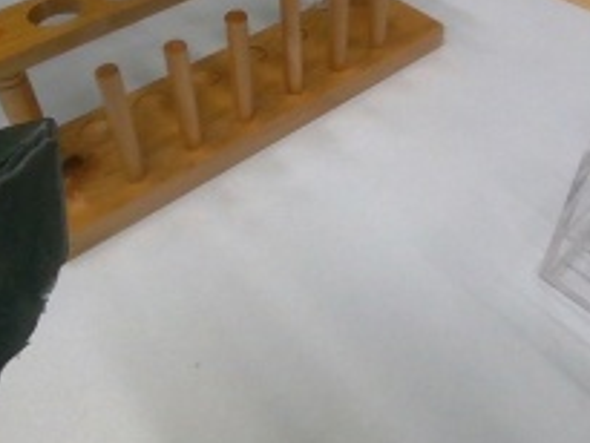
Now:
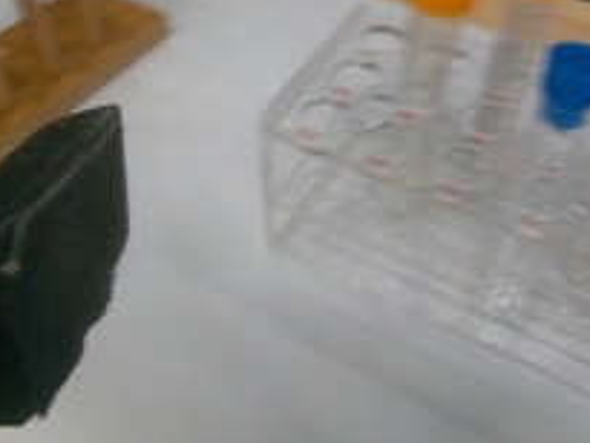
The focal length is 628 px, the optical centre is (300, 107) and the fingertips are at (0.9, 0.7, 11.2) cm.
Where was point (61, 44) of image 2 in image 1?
[350, 38]
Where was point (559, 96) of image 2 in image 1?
out of view
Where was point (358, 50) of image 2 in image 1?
out of view
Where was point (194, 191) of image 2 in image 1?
[464, 201]
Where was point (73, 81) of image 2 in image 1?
[353, 75]
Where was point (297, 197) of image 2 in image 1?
[588, 232]
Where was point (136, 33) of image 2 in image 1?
[416, 38]
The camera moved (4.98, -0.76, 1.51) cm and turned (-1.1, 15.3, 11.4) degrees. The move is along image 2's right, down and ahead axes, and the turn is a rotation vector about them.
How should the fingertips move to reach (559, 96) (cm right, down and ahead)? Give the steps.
Match in image 1: out of view, so can't triangulate
Depth ≈ 15.9 cm
Right of the camera = (x - centre x) · depth / focal length = (559 - 300) · 15.9 / 628 = 6.6 cm
Down from the camera = (y - centre y) · depth / focal length = (96 - 107) · 15.9 / 628 = -0.3 cm
From the fingertips = (right, down, depth) - fingertips = (6.6, -0.3, 15.9) - (0.9, 0.7, 11.2) = (5.7, -1.0, 4.7) cm
If I closed now, would that point be between the fingertips? no
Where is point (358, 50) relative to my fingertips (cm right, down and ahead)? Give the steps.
Match in image 1: out of view, so can't triangulate
Depth ≈ 23.8 cm
Right of the camera = (x - centre x) · depth / focal length = (358 - 300) · 23.8 / 628 = 2.2 cm
Down from the camera = (y - centre y) · depth / focal length = (50 - 107) · 23.8 / 628 = -2.2 cm
From the fingertips = (right, down, depth) - fingertips = (2.2, -2.2, 23.8) - (0.9, 0.7, 11.2) = (1.3, -2.9, 12.6) cm
If I closed now, would that point be between the fingertips? no
